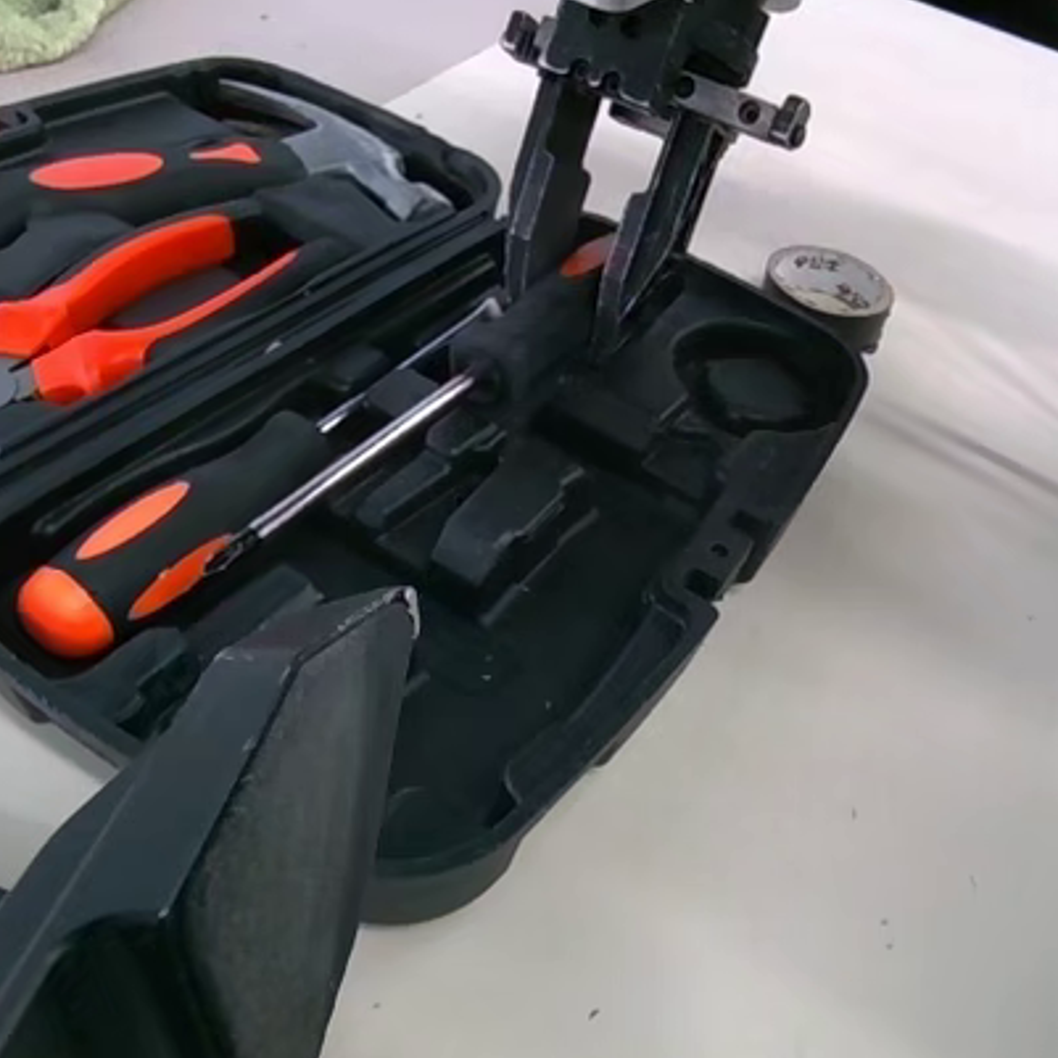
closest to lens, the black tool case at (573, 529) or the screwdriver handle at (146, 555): the screwdriver handle
